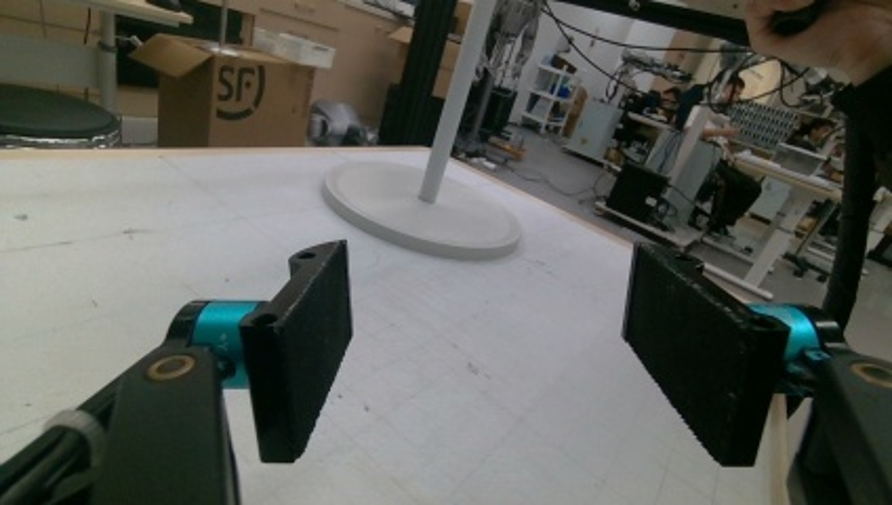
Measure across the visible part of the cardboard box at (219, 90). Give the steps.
Actual span ≈ 55.5 cm
Opposite edges: (160, 90), (310, 90)
Span in the image = 310 - 160 = 150 px
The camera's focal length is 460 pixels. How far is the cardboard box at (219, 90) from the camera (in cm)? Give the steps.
Depth = focal length * actual span / span in the image = 460 * 55.5 / 150 = 170.2 cm
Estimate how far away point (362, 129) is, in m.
2.555
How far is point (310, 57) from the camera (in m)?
1.881
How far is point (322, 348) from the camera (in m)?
0.088
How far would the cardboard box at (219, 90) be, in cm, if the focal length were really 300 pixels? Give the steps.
Depth = focal length * actual span / span in the image = 300 * 55.5 / 150 = 111.0 cm
